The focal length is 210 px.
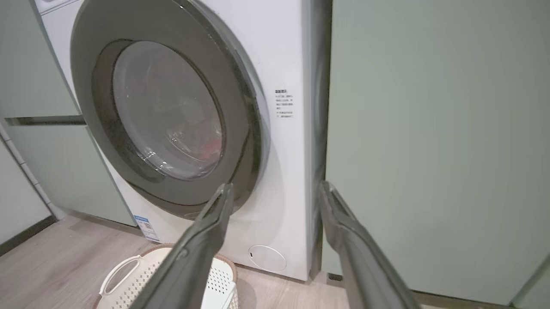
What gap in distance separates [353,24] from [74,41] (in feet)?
1.775

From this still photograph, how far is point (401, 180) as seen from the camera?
36.5 centimetres

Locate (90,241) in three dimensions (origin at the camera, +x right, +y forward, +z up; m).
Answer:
(-0.764, 0.836, -0.353)

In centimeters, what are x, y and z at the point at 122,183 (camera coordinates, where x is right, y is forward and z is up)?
(-47.3, 63.8, -8.4)

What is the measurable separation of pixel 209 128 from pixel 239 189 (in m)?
0.151

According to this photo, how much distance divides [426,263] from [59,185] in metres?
1.270

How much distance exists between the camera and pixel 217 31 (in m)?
0.309

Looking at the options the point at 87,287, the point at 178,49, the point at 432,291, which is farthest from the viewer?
the point at 87,287

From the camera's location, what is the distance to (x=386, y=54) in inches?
11.30

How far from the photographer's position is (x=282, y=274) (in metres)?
0.598

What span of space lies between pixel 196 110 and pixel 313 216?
14.10 inches

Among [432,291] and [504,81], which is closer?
[504,81]

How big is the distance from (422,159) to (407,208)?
0.343 ft

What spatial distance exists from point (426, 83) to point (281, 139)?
23.8cm

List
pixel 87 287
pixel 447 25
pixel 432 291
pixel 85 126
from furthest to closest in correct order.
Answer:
pixel 87 287
pixel 85 126
pixel 432 291
pixel 447 25

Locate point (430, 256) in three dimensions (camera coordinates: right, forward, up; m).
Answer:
(0.325, 0.422, -0.208)

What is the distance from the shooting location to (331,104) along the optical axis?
1.113 feet

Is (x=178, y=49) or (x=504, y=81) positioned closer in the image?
(x=504, y=81)

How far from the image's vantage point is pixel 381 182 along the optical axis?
377 mm

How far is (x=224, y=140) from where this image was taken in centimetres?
40.9

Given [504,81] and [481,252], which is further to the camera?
[481,252]

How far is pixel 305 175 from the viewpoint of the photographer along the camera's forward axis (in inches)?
16.30

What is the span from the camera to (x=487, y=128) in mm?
291
